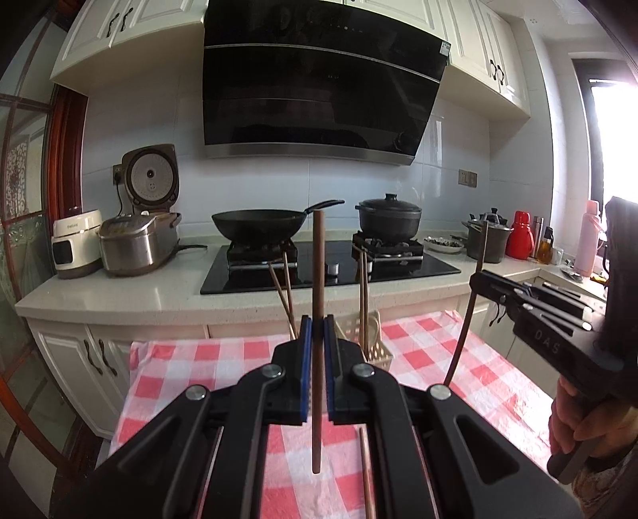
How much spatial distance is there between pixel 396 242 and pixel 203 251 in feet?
2.37

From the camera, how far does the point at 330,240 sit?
1076 millimetres

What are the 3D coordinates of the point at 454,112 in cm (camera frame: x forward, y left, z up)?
(109.0, -80.6, 88.4)

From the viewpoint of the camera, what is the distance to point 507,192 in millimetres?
1164

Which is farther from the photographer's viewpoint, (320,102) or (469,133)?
(469,133)

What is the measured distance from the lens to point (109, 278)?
1.962ft

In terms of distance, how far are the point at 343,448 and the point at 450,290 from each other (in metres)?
0.54

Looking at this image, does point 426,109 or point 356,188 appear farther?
point 356,188

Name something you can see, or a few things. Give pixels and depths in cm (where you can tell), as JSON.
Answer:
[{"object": "brown wooden chopstick", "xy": [317, 279]}, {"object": "white perforated utensil basket", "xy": [373, 343], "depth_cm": 38.8}, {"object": "red-and-white checked cloth", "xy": [418, 351], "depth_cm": 50.4}, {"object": "wok", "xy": [259, 225], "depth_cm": 65.4}]

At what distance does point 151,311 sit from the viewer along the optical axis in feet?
1.49

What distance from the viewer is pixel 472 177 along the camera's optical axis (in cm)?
124.9

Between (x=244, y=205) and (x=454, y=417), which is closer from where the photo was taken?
(x=454, y=417)

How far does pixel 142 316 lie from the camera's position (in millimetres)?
450

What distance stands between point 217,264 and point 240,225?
17.3 cm

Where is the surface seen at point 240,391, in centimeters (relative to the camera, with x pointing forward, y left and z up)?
(6.7, 2.4, -4.0)

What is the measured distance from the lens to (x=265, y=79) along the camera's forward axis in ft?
2.15

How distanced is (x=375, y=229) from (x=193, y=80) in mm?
1007

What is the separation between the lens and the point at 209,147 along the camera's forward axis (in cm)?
80.0
